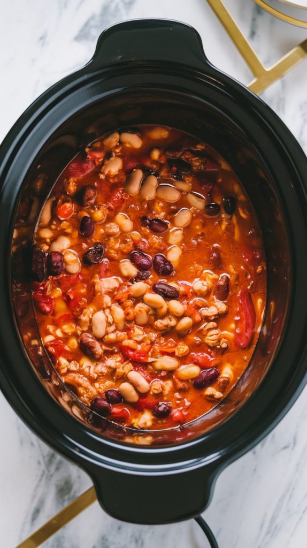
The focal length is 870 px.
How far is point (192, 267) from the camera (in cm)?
71.0
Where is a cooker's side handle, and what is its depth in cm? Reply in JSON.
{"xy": [154, 494], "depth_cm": 63.2}
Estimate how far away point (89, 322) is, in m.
0.70
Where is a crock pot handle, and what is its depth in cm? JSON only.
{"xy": [149, 44], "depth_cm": 64.0}
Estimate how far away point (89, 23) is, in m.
0.74
